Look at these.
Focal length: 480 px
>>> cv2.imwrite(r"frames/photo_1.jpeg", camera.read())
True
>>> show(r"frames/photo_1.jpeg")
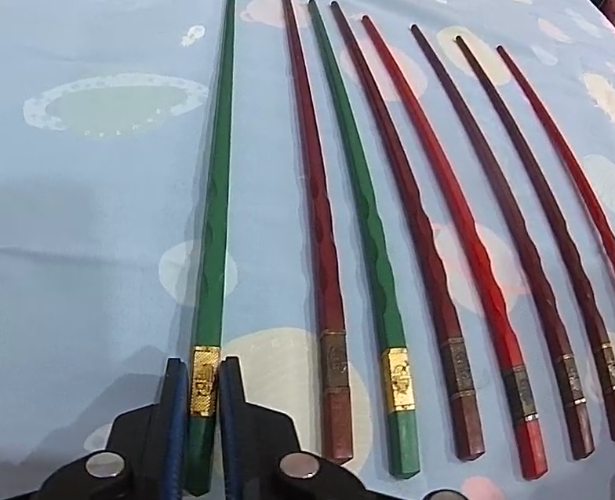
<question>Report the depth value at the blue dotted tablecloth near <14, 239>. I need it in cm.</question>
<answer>around 13.4 cm</answer>
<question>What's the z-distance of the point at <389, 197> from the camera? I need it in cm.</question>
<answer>around 18.6 cm</answer>
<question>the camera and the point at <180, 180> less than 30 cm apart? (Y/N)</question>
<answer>Y</answer>
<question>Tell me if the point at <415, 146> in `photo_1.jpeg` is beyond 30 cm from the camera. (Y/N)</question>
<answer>N</answer>
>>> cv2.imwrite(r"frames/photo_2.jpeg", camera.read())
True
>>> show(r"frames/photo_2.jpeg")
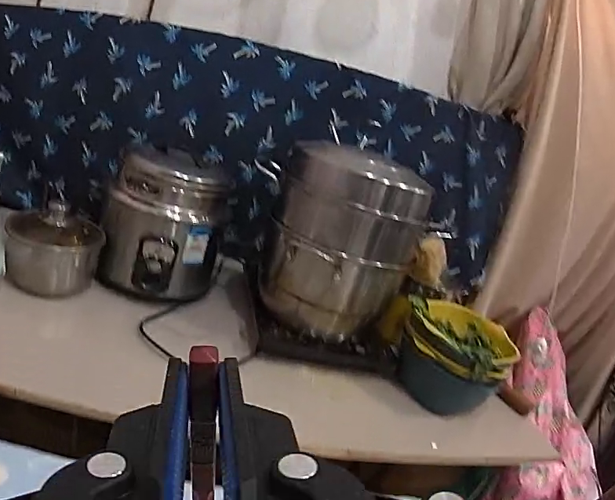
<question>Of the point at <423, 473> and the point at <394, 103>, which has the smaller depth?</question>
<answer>the point at <423, 473></answer>
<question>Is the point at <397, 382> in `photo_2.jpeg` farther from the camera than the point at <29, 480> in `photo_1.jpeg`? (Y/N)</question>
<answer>Y</answer>
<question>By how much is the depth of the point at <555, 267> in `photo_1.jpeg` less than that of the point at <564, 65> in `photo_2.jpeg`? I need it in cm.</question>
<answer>85.4 cm</answer>
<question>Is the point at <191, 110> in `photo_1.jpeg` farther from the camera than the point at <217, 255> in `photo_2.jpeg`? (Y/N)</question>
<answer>N</answer>
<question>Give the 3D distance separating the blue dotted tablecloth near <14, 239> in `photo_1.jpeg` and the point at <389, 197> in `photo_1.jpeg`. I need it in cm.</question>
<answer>around 13.7 cm</answer>
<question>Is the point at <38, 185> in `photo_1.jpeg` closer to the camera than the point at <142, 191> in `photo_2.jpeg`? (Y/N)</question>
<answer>Y</answer>
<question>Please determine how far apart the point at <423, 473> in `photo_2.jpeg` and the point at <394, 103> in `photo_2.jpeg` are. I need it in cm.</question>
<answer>around 82.3 cm</answer>
